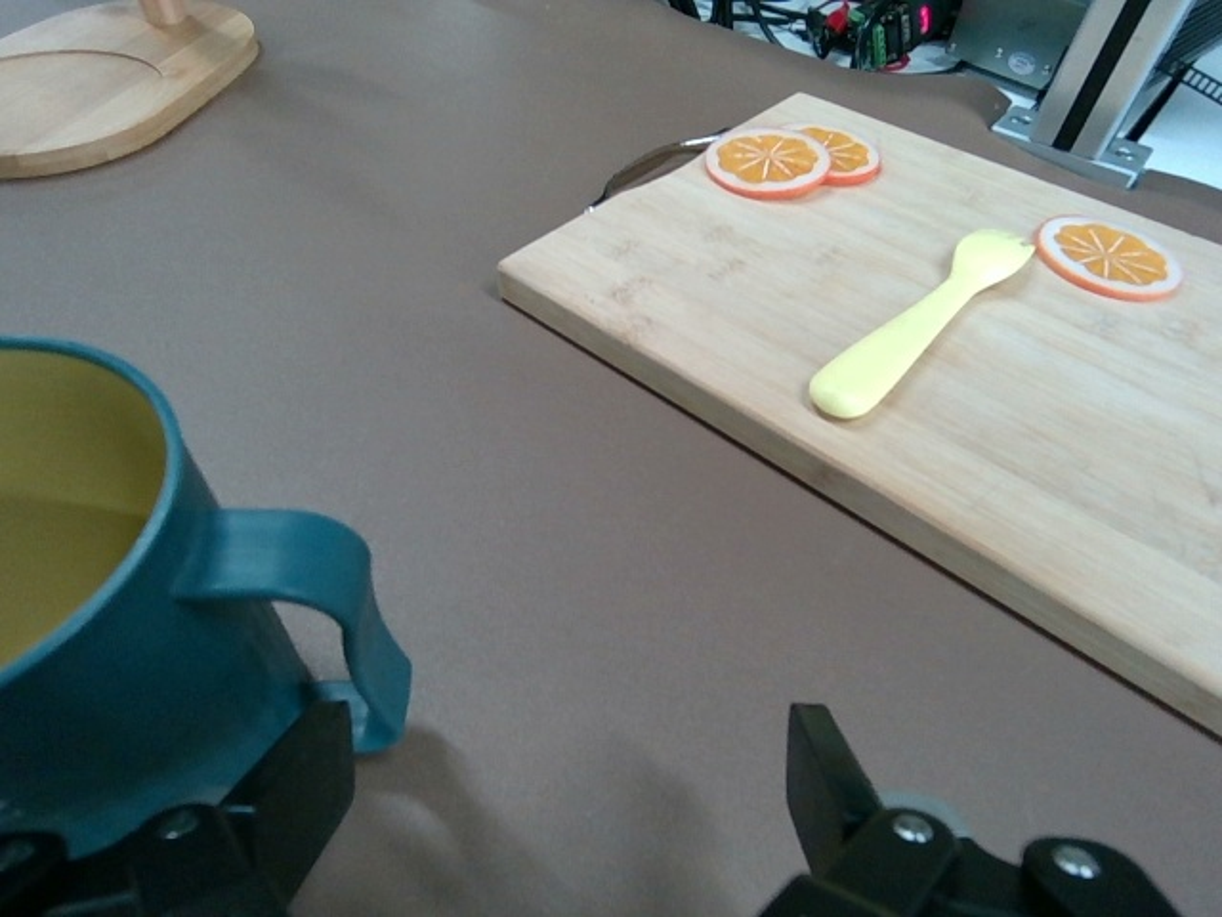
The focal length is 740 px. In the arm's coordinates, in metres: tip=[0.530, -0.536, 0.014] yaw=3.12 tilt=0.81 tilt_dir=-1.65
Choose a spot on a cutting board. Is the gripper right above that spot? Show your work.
Cutting board: pixel (1041, 457)
Spot straight below the gripper: (570, 784)
Error right in the picture ≈ 0.152 m
Error up in the picture ≈ 0.097 m
Picture right, in the arm's axes = (cos(yaw), sin(yaw)) = (cos(3.12), sin(3.12)) = (-1.000, 0.022)
Picture up, in the arm's axes = (-sin(yaw), cos(yaw)) = (-0.022, -1.000)
Move = error right * picture right + error up * picture up = 0.152 * (-1.000, 0.022) + 0.097 * (-0.022, -1.000) = (-0.154, -0.094) m
New position = tip + move = (0.530, -0.536) + (-0.154, -0.094) = (0.376, -0.630) m
Distance to move = sqrt((-0.154)^2 + (-0.094)^2) = 0.180 m
Lined up (within 0.02 m)? 0.180 >= 0.02, so no
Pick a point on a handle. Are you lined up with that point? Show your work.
Handle: pixel (273, 554)
Spot straight below the gripper: (570, 784)
Error right in the picture ≈ -0.050 m
Error up in the picture ≈ 0.009 m
Picture right, in the arm's axes = (cos(yaw), sin(yaw)) = (cos(3.12), sin(3.12)) = (-1.000, 0.022)
Picture up, in the arm's axes = (-sin(yaw), cos(yaw)) = (-0.022, -1.000)
Move = error right * picture right + error up * picture up = -0.050 * (-1.000, 0.022) + 0.009 * (-0.022, -1.000) = (0.050, -0.010) m
New position = tip + move = (0.530, -0.536) + (0.050, -0.010) = (0.580, -0.546) m
Distance to move = sqrt(0.050^2 + (-0.010)^2) = 0.051 m
Lined up (within 0.02 m)? 0.051 >= 0.02, so no
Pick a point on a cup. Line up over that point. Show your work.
Cup: pixel (155, 673)
Spot straight below the gripper: (570, 784)
Error right in the picture ≈ -0.067 m
Error up in the picture ≈ -0.007 m (measured in the arm's xy plane; from this camera angle, the point appears above the landing spot)
Picture right, in the arm's axes = (cos(yaw), sin(yaw)) = (cos(3.12), sin(3.12)) = (-1.000, 0.022)
Picture up, in the arm's axes = (-sin(yaw), cos(yaw)) = (-0.022, -1.000)
Move = error right * picture right + error up * picture up = -0.067 * (-1.000, 0.022) + (-0.007) * (-0.022, -1.000) = (0.067, 0.006) m
New position = tip + move = (0.530, -0.536) + (0.067, 0.006) = (0.597, -0.530) m
Distance to move = sqrt(0.067^2 + 0.006^2) = 0.067 m
Already lined up (within 0.02 m)? 0.067 >= 0.02, so no
